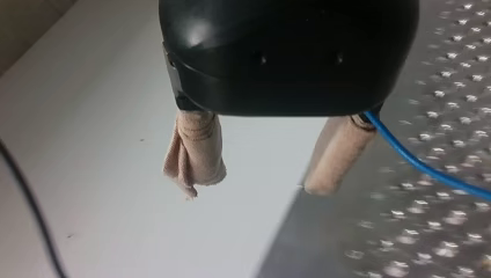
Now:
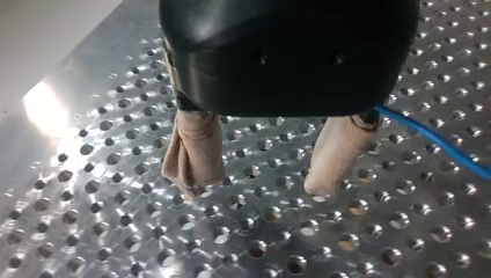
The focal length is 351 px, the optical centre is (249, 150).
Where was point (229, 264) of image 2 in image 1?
out of view
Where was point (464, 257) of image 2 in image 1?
out of view
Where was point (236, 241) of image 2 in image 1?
out of view
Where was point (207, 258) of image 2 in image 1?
out of view
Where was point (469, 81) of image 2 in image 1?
out of view
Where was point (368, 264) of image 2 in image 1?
out of view
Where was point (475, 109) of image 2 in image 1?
out of view
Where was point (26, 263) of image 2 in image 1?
out of view
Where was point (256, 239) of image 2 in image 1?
out of view
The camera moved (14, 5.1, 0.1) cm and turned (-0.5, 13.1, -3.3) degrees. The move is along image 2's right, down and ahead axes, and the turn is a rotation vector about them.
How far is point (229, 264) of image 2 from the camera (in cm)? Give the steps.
In image 1: out of view, so can't triangulate
Depth ≈ 17.1 cm
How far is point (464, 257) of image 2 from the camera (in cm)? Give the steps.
In image 1: out of view, so can't triangulate
Depth ≈ 16.5 cm
